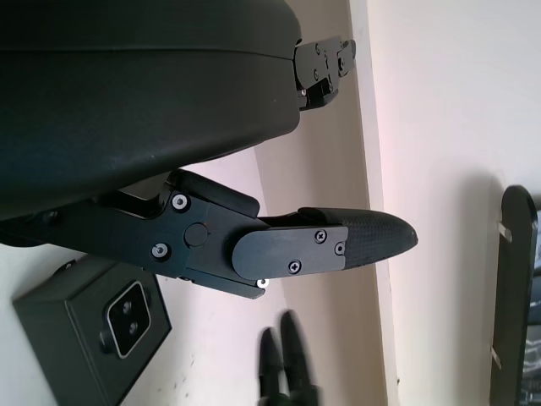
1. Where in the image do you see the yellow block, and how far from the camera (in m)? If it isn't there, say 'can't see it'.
can't see it
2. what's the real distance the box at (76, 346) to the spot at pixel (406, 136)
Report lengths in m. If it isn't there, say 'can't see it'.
0.489 m
